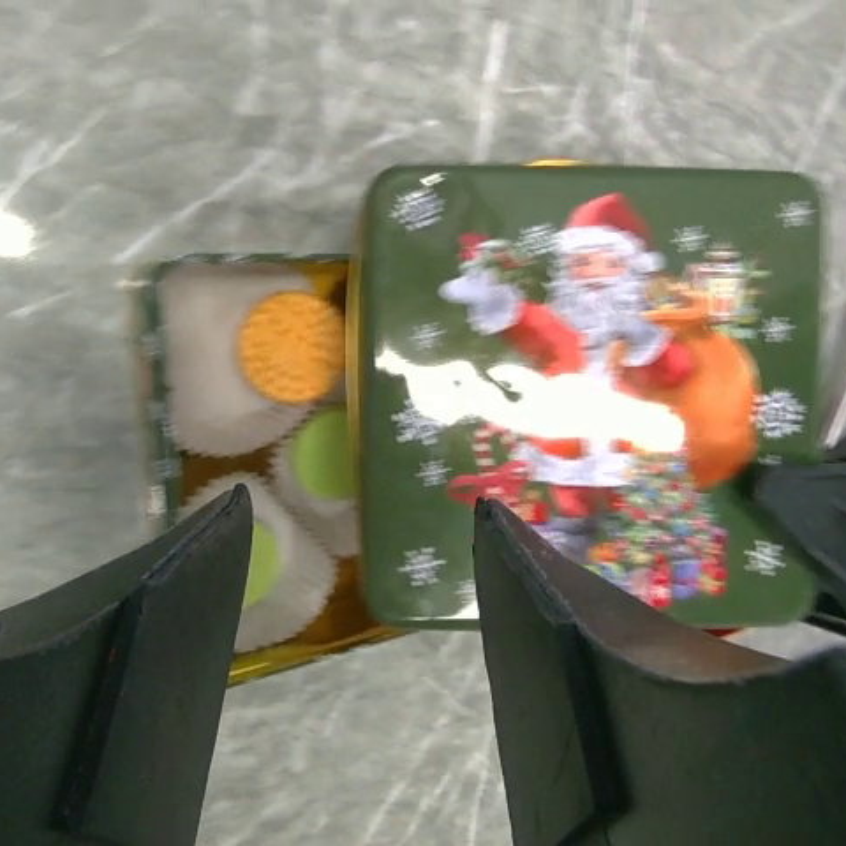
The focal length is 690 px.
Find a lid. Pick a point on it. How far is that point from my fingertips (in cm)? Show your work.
Where the fingertips would meet: pixel (361, 509), depth: about 14.9 cm
Lid: pixel (564, 360), depth: about 24.2 cm
Ahead = object depth - fingertip depth = 24.2 - 14.9 = 9.3 cm
Right of the fingertips: about 6.7 cm
Down from the fingertips: about -4.1 cm
Distance = sqrt(ahead^2 + right^2 + down^2) = sqrt(9.3^2 + 6.7^2 + (-4.1)^2) = 12.2 cm
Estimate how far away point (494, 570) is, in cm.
12.2
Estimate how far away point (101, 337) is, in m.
0.280
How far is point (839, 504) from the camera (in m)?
0.246
